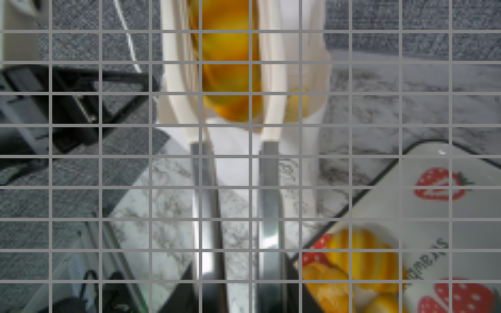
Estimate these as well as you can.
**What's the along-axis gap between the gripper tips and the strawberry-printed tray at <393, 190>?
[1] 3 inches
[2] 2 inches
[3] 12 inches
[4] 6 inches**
[4]

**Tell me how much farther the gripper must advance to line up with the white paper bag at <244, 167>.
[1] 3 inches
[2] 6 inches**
[1]

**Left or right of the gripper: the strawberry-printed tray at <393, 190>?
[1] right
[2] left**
[1]

